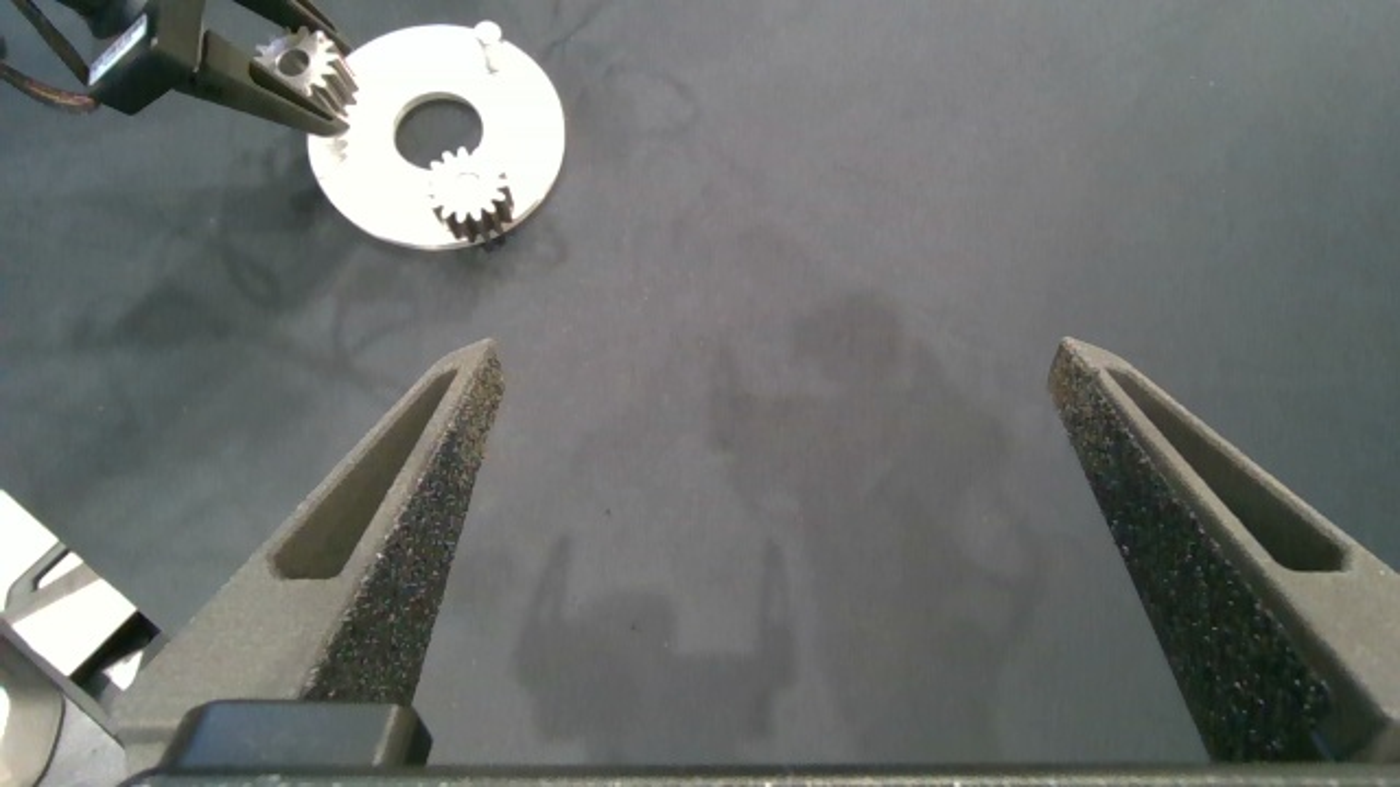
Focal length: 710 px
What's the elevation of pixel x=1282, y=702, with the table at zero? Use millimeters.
295
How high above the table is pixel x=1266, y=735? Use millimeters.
292
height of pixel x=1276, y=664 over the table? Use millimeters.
295
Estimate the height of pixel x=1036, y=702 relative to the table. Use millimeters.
0
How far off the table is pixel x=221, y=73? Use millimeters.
90
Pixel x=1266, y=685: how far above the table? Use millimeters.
293
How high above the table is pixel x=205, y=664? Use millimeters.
290
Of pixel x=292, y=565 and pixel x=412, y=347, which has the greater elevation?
pixel x=292, y=565
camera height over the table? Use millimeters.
368
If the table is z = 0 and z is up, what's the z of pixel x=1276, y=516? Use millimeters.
288
